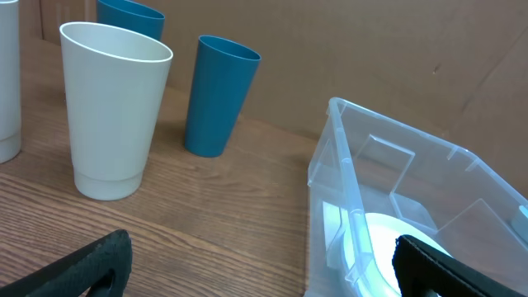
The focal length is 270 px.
What's the move from fingertips to the blue cup at <228, 61>, per gripper axis?
[A] 47 millimeters left, 23 millimeters down and 280 millimeters forward
[B] 47 millimeters right, 23 millimeters up and 280 millimeters forward
[C] 47 millimeters left, 23 millimeters up and 280 millimeters forward
[D] 47 millimeters right, 23 millimeters down and 280 millimeters forward

[C] 47 millimeters left, 23 millimeters up and 280 millimeters forward

